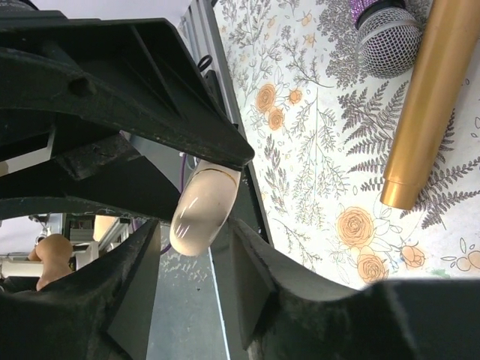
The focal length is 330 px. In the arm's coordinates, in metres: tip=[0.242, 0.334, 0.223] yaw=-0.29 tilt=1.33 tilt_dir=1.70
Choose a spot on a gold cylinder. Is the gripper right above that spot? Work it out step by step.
Gold cylinder: pixel (457, 15)
Spot straight below the gripper: (194, 223)
Error right in the image ≈ 0.052 m
Error up in the image ≈ 0.150 m
Image right, in the arm's axes = (cos(yaw), sin(yaw)) = (cos(-0.29), sin(-0.29)) = (0.958, -0.286)
Image up, in the arm's axes = (-sin(yaw), cos(yaw)) = (0.286, 0.958)
Move = error right · image right + error up · image up = 0.052 · (0.958, -0.286) + 0.150 · (0.286, 0.958) = (0.093, 0.129) m
Target = tip + move = (0.242, 0.334) + (0.093, 0.129) = (0.335, 0.463) m
Length of the move = √(0.093² + 0.129²) = 0.159 m
Lined up (within 0.02 m)? 0.159 ≥ 0.02, so no
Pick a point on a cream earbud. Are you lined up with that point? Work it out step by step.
Cream earbud: pixel (208, 198)
Spot straight below the gripper: (194, 223)
Error right in the image ≈ 0.013 m
Error up in the image ≈ 0.010 m
Image right, in the arm's axes = (cos(yaw), sin(yaw)) = (cos(-0.29), sin(-0.29)) = (0.958, -0.286)
Image up, in the arm's axes = (-sin(yaw), cos(yaw)) = (0.286, 0.958)
Move = error right · image right + error up · image up = 0.013 · (0.958, -0.286) + 0.010 · (0.286, 0.958) = (0.015, 0.006) m
Target = tip + move = (0.242, 0.334) + (0.015, 0.006) = (0.257, 0.340) m
Length of the move = √(0.015² + 0.006²) = 0.016 m
Lined up (within 0.02 m)? 0.016 < 0.02, so yes
